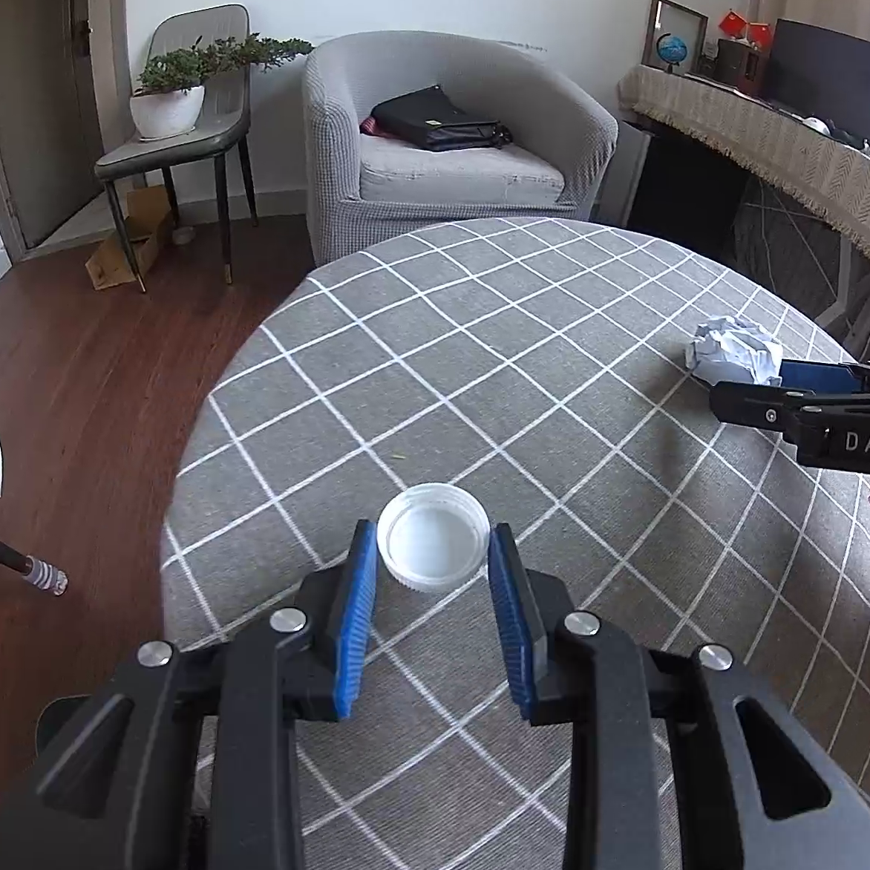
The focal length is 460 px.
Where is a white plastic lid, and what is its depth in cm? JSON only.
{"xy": [434, 535], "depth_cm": 12.7}
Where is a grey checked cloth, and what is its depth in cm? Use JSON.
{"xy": [511, 374], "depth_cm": 20.8}
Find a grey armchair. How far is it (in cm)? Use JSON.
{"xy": [448, 180], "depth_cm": 89.0}
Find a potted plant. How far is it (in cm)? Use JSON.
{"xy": [177, 99], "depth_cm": 84.5}
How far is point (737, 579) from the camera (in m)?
0.143
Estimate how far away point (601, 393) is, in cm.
20.6
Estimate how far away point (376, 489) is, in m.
0.162
